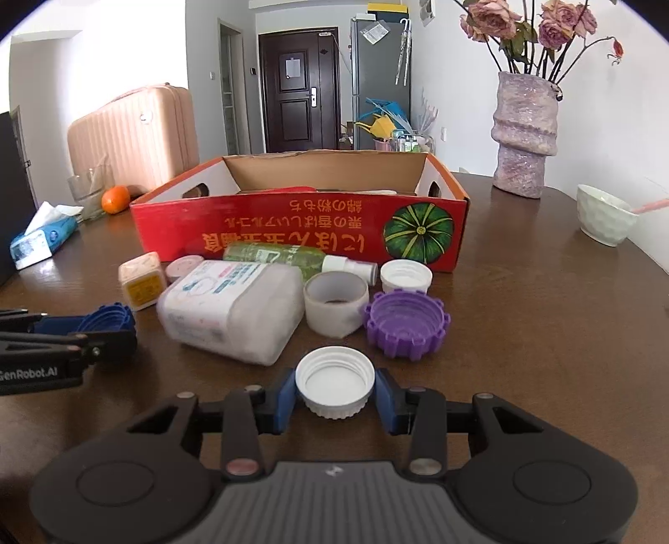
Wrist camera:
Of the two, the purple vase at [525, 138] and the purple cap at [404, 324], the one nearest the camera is the purple cap.
